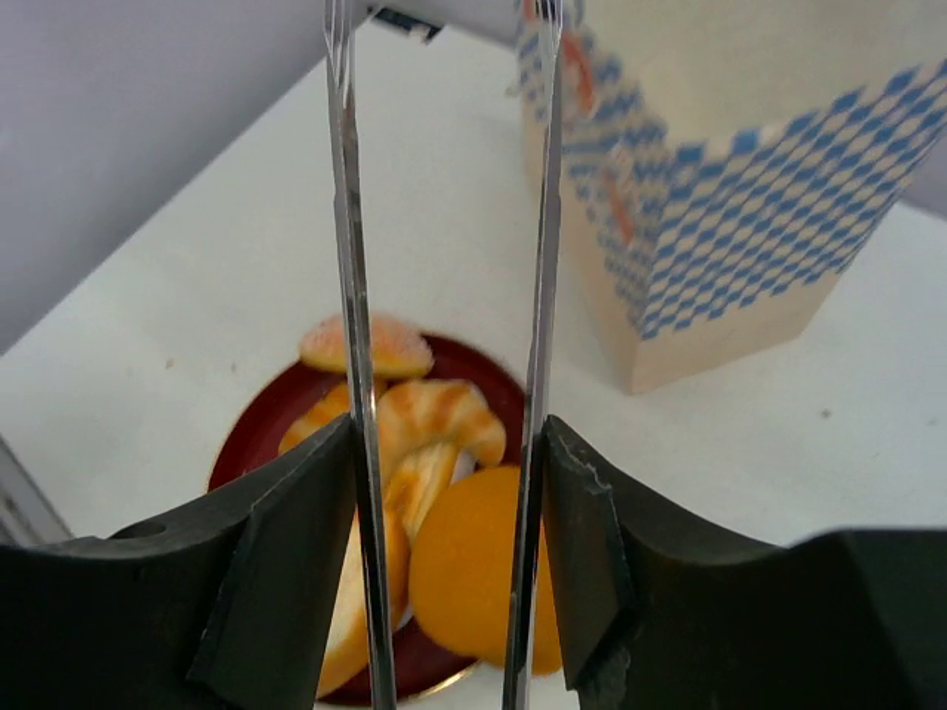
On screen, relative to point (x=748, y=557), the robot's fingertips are higher.
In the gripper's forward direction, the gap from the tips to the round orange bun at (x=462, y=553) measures 5.7cm.
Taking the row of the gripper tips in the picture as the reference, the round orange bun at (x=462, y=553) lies below it.
